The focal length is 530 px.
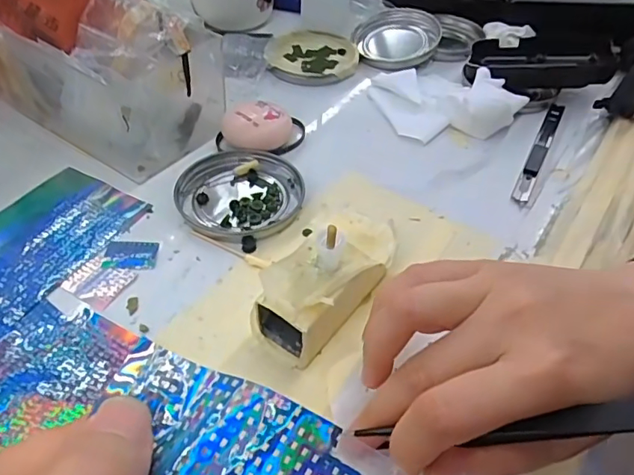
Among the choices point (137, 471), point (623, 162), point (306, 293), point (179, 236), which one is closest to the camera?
point (137, 471)

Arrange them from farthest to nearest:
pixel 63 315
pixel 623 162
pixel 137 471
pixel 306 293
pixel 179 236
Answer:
pixel 623 162
pixel 179 236
pixel 63 315
pixel 306 293
pixel 137 471

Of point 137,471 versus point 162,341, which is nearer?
point 137,471

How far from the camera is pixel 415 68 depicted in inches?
17.83

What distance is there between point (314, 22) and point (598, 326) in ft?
1.366

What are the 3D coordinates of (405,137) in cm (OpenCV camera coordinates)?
(6.5, -7.3, 38.5)

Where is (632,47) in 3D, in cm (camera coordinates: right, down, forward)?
(26.7, -16.1, 44.6)

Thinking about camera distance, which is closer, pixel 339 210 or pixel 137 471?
pixel 137 471

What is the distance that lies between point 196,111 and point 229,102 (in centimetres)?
6.3

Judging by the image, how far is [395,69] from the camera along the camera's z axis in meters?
0.456

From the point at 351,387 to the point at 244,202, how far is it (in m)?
0.138

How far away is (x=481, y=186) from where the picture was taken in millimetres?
354

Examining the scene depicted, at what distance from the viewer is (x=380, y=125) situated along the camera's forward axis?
1.301 feet

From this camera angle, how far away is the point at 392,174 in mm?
360

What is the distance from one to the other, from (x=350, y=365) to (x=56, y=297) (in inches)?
6.23

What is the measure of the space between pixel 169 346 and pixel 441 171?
8.42 inches

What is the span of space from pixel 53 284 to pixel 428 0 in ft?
1.431

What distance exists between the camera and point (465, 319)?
0.200 metres

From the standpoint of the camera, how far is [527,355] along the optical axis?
0.181m

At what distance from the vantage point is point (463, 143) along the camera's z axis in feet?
1.264

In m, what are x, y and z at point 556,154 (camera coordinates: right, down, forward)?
(0.174, -0.060, 0.383)

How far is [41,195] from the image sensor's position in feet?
1.096

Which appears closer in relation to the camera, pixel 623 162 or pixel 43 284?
pixel 43 284
